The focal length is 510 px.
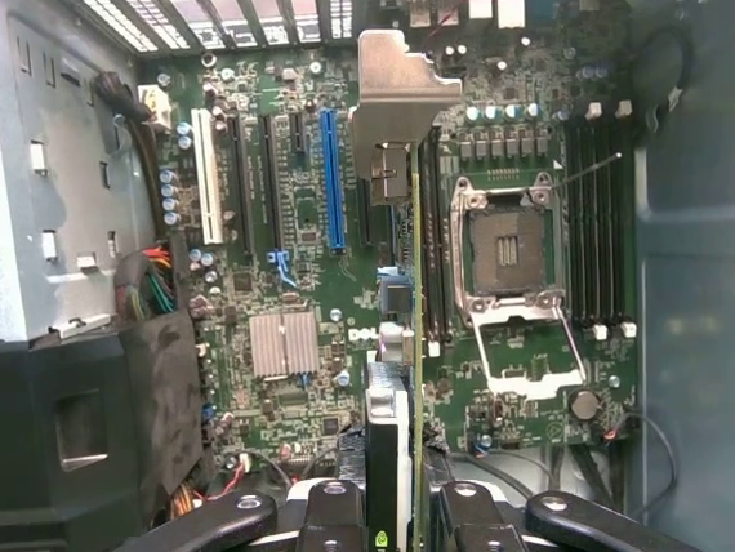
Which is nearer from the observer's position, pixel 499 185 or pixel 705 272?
pixel 705 272

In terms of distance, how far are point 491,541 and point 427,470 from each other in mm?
46

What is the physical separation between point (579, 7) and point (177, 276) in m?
0.307

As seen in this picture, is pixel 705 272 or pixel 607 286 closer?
pixel 705 272

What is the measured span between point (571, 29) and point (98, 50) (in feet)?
0.970

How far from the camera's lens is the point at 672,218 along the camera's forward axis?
0.317 metres

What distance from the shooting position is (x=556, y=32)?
1.126 ft

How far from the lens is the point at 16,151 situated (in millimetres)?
207

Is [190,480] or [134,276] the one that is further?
[190,480]

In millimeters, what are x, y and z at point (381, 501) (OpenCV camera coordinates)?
(3, 56, 123)

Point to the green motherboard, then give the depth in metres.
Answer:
(293, 267), 0.348 metres

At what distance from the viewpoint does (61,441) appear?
0.696ft

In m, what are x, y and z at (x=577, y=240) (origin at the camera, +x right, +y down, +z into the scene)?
(0.145, -0.024, 0.352)

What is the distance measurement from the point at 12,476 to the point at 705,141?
1.242ft

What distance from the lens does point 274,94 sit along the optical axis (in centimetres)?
34.1

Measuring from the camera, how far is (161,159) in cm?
34.0

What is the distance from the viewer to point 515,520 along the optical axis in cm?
9.9

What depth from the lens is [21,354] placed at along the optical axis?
7.85 inches

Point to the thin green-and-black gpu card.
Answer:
(392, 431)
